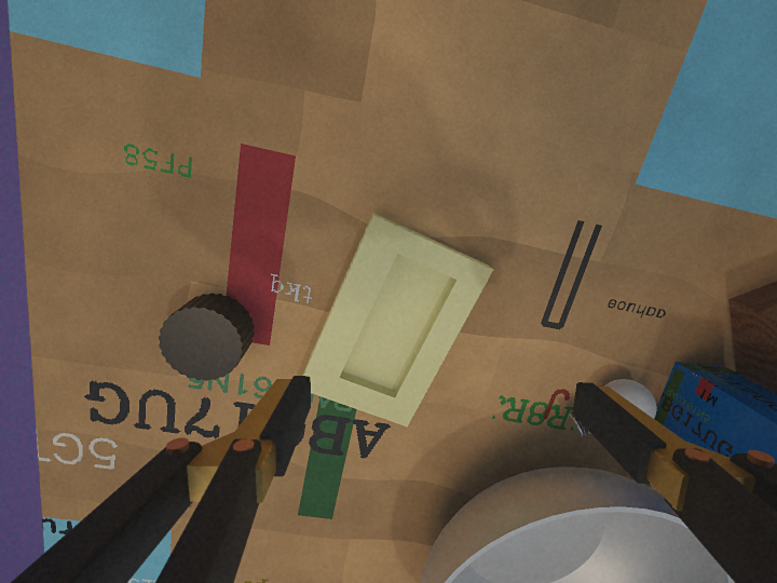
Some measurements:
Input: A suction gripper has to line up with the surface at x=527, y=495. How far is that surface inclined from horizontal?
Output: 81°.
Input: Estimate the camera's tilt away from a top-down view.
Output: 18°.
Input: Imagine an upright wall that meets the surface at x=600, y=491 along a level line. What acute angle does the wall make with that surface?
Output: 5°.
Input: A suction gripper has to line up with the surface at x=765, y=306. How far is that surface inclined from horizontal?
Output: 89°.
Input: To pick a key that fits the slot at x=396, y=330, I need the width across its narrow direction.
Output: 33 mm.
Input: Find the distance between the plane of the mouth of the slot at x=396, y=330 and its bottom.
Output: 6 mm.
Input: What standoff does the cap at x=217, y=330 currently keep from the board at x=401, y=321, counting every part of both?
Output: 31 mm.
